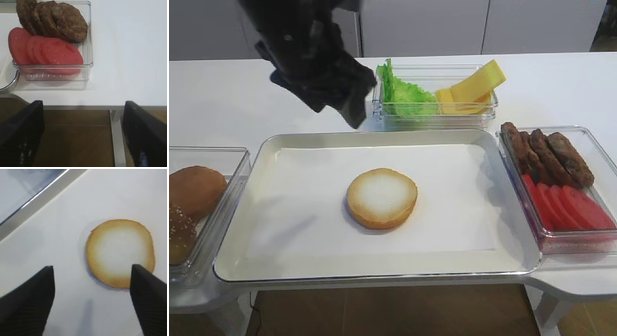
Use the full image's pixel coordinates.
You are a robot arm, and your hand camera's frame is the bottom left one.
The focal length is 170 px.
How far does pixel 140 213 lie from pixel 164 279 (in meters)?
0.100

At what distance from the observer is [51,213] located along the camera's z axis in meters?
0.246

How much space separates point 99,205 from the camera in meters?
0.242

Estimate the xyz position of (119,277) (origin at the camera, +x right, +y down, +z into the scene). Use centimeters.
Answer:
(4.9, 3.3, 23.3)

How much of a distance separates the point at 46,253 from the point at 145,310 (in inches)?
7.14

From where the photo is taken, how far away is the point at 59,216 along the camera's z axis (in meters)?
0.246

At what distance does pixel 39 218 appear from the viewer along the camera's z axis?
24.8 cm

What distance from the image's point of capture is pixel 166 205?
0.782 feet

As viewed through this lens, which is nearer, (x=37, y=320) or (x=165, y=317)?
(x=165, y=317)

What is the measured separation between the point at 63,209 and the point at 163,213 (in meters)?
0.141

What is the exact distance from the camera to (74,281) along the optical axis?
25.3 cm

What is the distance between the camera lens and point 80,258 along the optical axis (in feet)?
0.820

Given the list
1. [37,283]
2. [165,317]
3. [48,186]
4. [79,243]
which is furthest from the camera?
[79,243]

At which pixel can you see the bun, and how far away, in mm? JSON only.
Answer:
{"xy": [119, 252], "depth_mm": 230}

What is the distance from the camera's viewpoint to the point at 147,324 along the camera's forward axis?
0.093 metres

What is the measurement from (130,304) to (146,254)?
78 millimetres

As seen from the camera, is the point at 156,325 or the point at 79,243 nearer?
the point at 156,325

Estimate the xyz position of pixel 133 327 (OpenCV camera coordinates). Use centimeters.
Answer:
(7.2, 10.7, 25.5)
